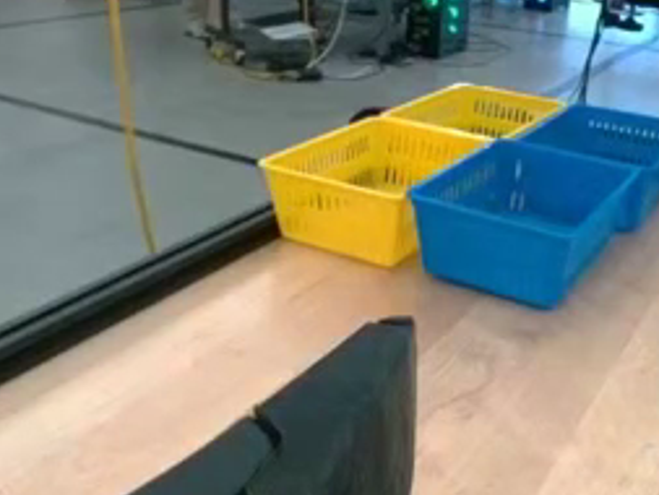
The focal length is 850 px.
Does the gap between the lens and the spot at pixel (610, 308) exceed 100 cm?
no
What is the distance between the camera and the spot at pixel (79, 27)? (Unit: centimeters) Number only.
539
Determine whether the spot at pixel (475, 438) is located at a distance greater than 60 cm from the camera.
no
Find the difference in distance from the camera, the spot at pixel (9, 3) versus the spot at pixel (168, 355). (Unit: centimeters) Number only.
548
Is it more than 800 cm from the camera to the spot at pixel (92, 149)?
no
Check whether the distance from the camera to the spot at pixel (42, 14) is below 700 cm.
yes
